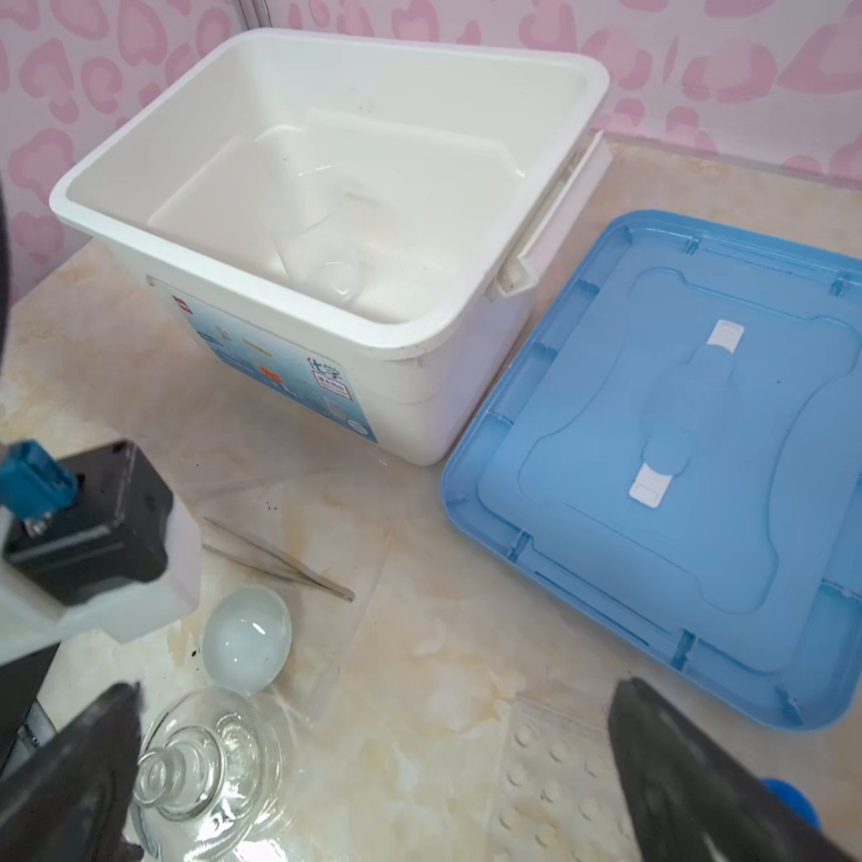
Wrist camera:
* **measured depth of the blue lid (metres):** 0.33
* **side shift to align with the blue lid (metres):** right 0.22
